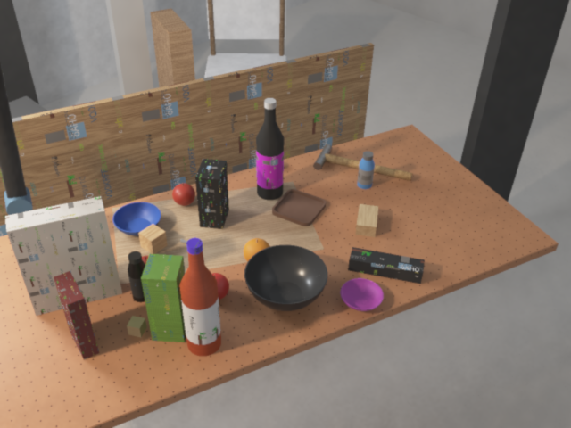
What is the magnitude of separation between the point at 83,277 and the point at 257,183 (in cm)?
57.4

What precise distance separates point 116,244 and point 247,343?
48.1cm

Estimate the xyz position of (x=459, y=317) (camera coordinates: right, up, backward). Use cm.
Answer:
(73.7, -43.9, -268.4)

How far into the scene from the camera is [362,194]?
6.065 ft

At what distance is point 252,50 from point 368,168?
3045mm

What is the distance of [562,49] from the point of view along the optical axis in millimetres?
4471

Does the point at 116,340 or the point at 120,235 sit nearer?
the point at 116,340

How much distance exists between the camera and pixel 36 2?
143.32 inches

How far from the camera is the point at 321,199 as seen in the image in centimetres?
180.8

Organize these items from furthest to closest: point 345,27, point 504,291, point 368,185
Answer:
point 345,27 > point 504,291 > point 368,185

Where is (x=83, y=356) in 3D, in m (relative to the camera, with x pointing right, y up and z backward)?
(-0.436, -0.307, -1.371)

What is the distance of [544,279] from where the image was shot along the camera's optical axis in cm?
286.9

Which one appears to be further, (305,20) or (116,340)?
(305,20)

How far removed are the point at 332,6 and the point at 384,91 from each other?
1465 mm

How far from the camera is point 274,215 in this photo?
176.8cm

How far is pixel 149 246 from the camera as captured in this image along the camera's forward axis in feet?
5.339

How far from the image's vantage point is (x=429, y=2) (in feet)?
16.527
